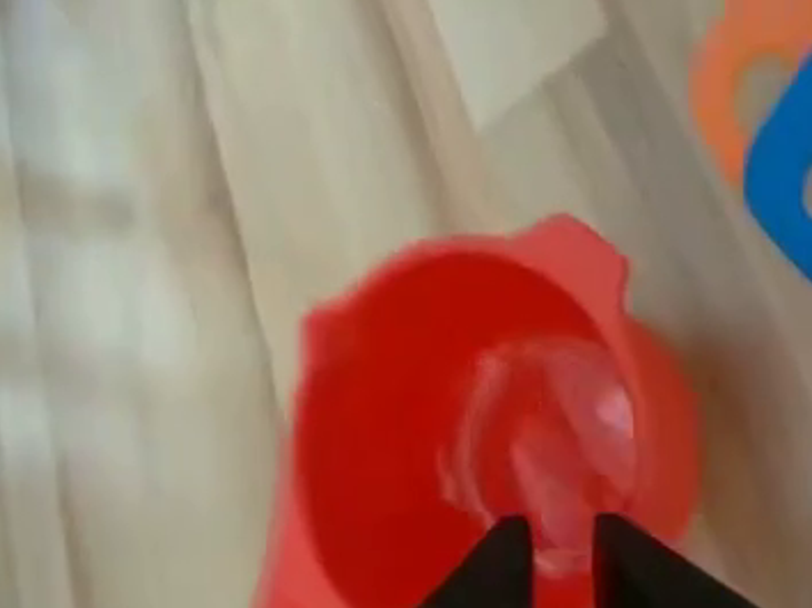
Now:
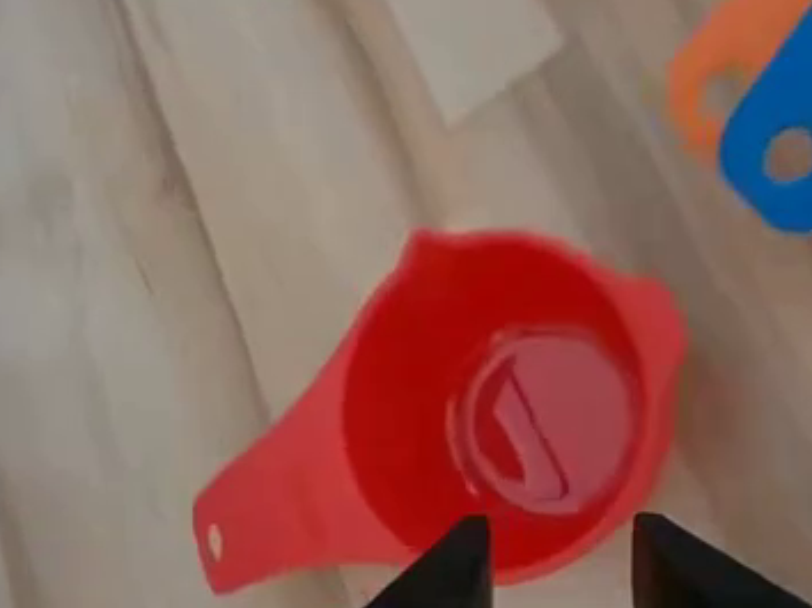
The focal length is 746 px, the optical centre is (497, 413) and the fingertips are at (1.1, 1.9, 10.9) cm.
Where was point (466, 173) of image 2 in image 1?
[491, 179]
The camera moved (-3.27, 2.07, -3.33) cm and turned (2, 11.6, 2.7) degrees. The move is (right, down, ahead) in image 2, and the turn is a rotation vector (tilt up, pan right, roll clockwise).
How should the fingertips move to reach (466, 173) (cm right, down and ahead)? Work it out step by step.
In image 1: (491, 179)
Lens distortion: small
With the camera's turn undone = (491, 179) rotated by (-2, -11.6, -2.7) degrees = (328, 206)
Parallax in x = 328 - 466 = -138 px
Pixels from centre = 328 - 497 = -169 px
Depth = (focal length · move right - pixels from centre · move ahead) / parallax = (746 · (-3.27) - (-169) · (-3.33)) / (-138) = (-2439.42 - 562.77) / (-138) = -3002.19 / (-138) = 21.8 cm
Right of the camera = (x - centre x) · depth / focal length = (466 - 497) · 21.8 / 746 = -0.9 cm
Down from the camera = (y - centre y) · depth / focal length = (173 - 413) · 21.8 / 746 = -7.0 cm
From the fingertips = (right, down, depth) - fingertips = (-0.9, -7.0, 21.8) - (1.1, 1.9, 10.9) = (-2.0, -8.9, 10.9) cm
Between the fingers? no
